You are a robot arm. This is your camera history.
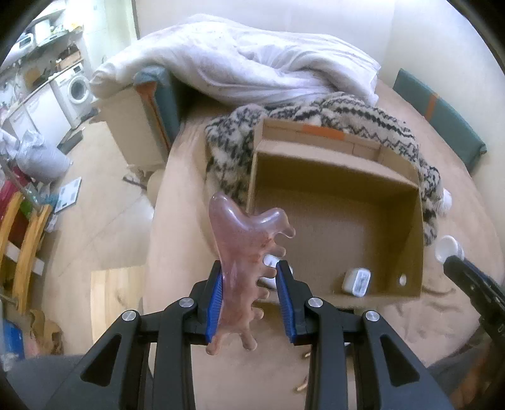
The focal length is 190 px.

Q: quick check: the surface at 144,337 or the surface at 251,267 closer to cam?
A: The surface at 144,337
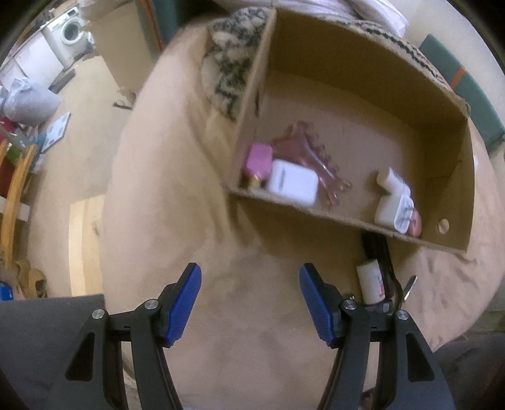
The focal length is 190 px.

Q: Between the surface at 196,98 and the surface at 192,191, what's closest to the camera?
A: The surface at 192,191
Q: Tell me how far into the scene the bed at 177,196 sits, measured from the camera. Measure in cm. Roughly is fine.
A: About 19 centimetres
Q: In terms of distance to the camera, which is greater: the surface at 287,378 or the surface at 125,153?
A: The surface at 125,153
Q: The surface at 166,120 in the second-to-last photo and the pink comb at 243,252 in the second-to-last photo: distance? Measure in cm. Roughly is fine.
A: About 49 centimetres
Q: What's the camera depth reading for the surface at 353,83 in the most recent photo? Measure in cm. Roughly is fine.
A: About 18 centimetres
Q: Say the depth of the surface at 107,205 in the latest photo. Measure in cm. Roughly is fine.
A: About 19 centimetres
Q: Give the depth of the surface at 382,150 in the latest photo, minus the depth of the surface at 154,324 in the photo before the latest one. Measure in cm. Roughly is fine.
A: 14 centimetres
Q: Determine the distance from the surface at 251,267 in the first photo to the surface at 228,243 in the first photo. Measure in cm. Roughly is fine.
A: About 2 centimetres
